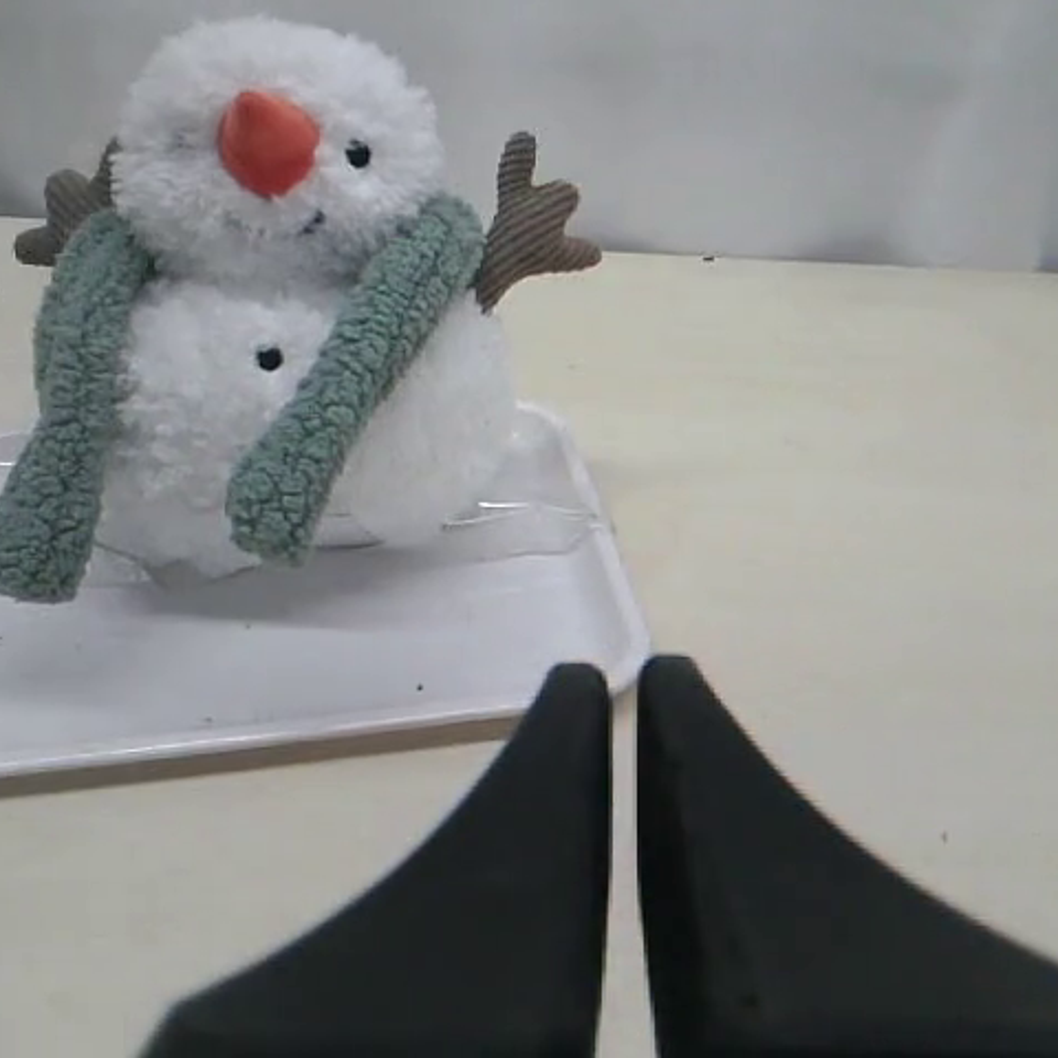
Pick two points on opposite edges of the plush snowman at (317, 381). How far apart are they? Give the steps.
Real span ≈ 19.7 cm
Opposite edges: (18, 240), (497, 466)
Apparent span = √((497 − 18)² + (466 − 240)²) = 530 px
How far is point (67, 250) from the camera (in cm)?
37.3
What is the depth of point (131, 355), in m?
0.353
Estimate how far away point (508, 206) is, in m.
0.406
